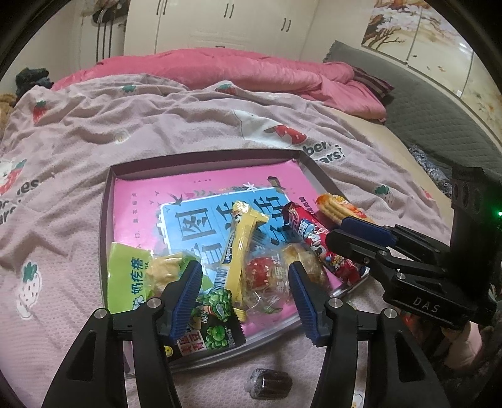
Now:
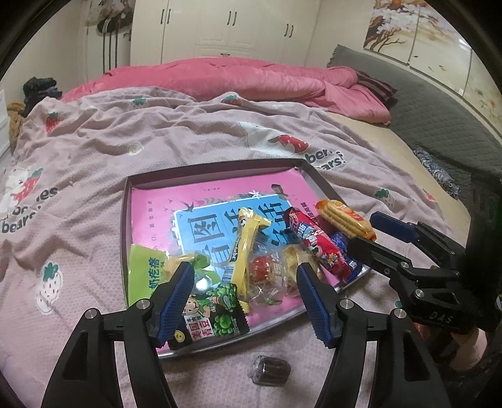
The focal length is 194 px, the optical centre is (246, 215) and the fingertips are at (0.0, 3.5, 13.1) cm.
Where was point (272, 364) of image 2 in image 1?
[272, 378]
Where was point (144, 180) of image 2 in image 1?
[128, 170]
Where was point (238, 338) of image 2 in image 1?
[235, 354]
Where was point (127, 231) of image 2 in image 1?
[108, 227]
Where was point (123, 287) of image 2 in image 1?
[102, 292]
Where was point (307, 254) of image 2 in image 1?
[310, 254]
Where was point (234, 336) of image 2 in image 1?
[228, 348]
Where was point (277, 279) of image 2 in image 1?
[279, 285]
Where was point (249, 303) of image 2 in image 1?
[245, 312]
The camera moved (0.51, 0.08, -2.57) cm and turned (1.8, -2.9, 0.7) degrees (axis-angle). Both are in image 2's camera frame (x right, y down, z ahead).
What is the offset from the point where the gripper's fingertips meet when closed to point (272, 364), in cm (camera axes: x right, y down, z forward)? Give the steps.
Match in image 1: (272, 378)
Lens distortion: too large to triangulate
Depth ~ 13.0 cm
Right of the camera ~ 2.2 cm
Down from the camera ~ 12.9 cm
Offset = (right, down, depth) - fingertips = (2.2, 12.9, 13.0) - (0.0, 3.5, 13.1) = (2.2, 9.4, -0.1) cm
Between the fingers? no
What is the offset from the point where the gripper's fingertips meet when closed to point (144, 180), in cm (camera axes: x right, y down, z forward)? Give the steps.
Match in image 1: (128, 170)
Lens distortion: too large to triangulate
Depth ~ 24.3 cm
Right of the camera ~ -14.5 cm
Down from the camera ~ -4.9 cm
Offset = (right, down, depth) - fingertips = (-14.5, -4.9, 24.3) - (0.0, 3.5, 13.1) = (-14.5, -8.4, 11.2) cm
Between the fingers? no
